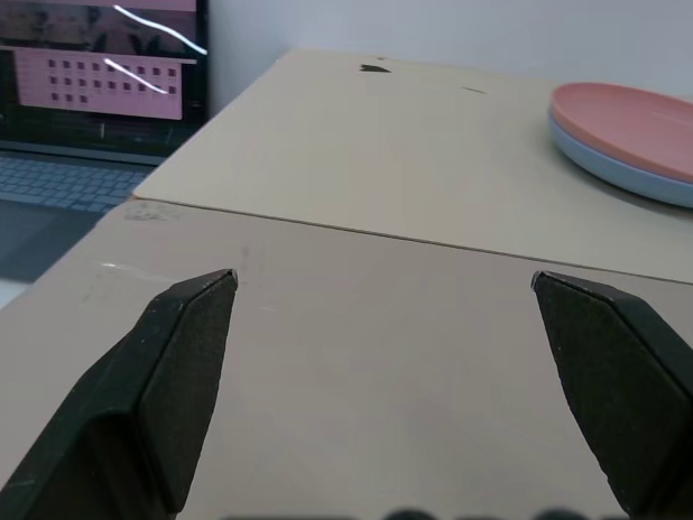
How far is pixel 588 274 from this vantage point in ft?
0.79

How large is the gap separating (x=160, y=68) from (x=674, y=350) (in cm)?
63.6

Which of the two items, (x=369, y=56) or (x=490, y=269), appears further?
(x=369, y=56)

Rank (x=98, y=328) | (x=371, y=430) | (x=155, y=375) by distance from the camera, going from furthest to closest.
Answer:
(x=98, y=328)
(x=371, y=430)
(x=155, y=375)

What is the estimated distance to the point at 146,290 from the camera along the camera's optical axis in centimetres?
20.5

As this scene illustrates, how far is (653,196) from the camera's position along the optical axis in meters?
0.30

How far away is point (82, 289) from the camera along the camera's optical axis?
201mm

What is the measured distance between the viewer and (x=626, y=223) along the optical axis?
286 millimetres

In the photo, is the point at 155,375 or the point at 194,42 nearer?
the point at 155,375

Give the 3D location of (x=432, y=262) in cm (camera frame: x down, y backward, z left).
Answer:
(0.1, -23.9, -4.6)

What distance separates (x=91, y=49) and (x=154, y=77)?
0.09 m

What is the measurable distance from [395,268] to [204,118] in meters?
0.45

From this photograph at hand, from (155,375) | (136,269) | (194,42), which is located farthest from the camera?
(194,42)

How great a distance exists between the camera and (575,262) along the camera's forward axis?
0.25 meters

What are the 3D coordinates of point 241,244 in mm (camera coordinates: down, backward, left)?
(-8, -236, 56)

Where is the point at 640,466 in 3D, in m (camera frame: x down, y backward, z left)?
(0.032, -0.067, -0.045)

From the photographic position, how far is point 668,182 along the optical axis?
11.39 inches

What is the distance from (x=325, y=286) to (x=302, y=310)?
2.0 centimetres

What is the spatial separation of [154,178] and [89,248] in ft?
0.24

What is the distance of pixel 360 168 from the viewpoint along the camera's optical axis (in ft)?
1.04

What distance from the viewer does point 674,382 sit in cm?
6.1

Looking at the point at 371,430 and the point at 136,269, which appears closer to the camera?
the point at 371,430
